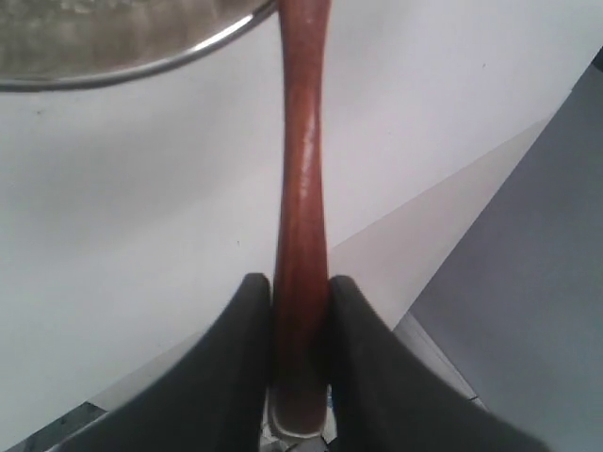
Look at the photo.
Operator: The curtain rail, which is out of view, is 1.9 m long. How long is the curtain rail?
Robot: 1.9 m
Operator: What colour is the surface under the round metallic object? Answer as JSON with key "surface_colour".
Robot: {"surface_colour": "white"}
Operator: What depth does the camera see the point at (20, 289) at? Answer in inches.
Robot: Close to 9.5 in.
Operator: Need depth of the point at (521, 439) from the camera. Answer in inches.
Robot: About 2.4 in.
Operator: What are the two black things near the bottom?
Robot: gripper fingers
Operator: The spoon at (301, 169) and the point at (471, 120): which of them is farther from the lens?
Robot: The point at (471, 120) is farther.
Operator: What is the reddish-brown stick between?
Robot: the black gripper fingers
Operator: distance camera the point at (524, 13)
Answer in inches.
Robot: I'd estimate 14.8 in.
